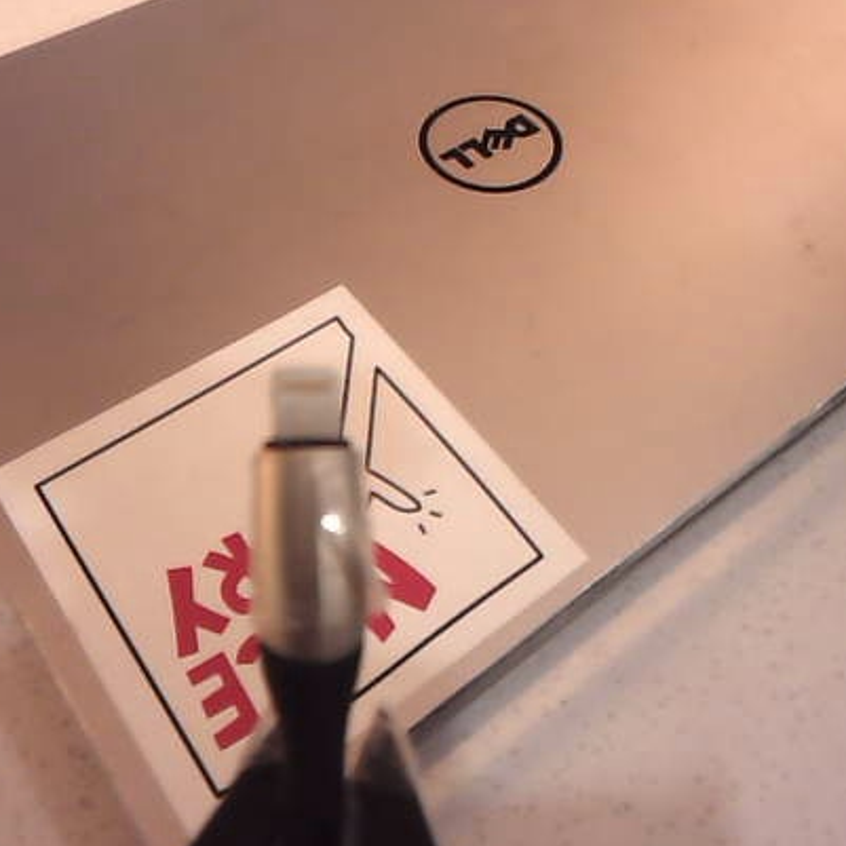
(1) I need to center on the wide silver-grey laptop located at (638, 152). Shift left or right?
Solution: Right
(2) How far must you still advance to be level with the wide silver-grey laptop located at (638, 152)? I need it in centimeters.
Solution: 20.0cm
